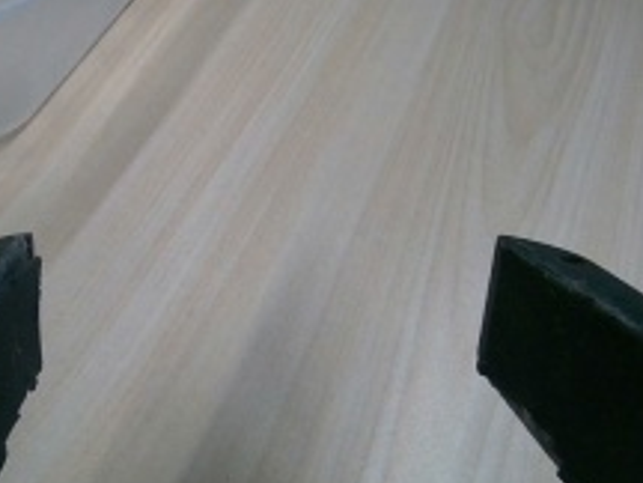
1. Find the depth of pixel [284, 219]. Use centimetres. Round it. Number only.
18
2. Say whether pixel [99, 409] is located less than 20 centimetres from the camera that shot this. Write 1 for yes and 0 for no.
1
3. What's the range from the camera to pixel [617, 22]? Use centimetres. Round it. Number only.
27
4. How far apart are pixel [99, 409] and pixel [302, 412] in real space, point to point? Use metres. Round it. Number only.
0.05
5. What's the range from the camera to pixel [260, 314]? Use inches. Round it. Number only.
6
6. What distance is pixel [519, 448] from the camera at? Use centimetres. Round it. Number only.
16
